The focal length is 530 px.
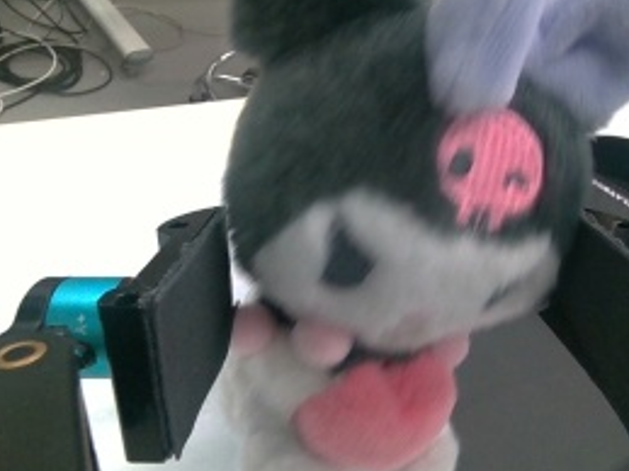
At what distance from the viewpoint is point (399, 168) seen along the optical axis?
9.1 cm

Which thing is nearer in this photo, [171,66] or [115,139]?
[115,139]

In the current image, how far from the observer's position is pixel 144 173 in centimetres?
25.8

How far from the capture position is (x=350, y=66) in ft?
0.305

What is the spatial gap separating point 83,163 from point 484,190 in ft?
0.710

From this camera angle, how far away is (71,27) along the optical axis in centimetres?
144.8

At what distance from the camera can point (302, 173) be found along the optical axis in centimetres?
8.7

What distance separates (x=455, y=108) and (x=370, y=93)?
0.015 metres

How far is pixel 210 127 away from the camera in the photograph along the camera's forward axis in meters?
0.292

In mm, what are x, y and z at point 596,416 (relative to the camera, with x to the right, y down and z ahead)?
(116, 75, 209)

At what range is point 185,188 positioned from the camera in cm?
25.7

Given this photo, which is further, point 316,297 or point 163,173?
point 163,173

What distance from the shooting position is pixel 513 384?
8.37 inches

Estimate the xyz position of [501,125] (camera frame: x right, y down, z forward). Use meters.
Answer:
(0.030, -0.017, 0.082)

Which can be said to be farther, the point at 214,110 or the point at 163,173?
the point at 214,110

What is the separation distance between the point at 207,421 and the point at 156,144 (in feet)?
0.491

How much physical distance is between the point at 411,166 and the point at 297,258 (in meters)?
0.027
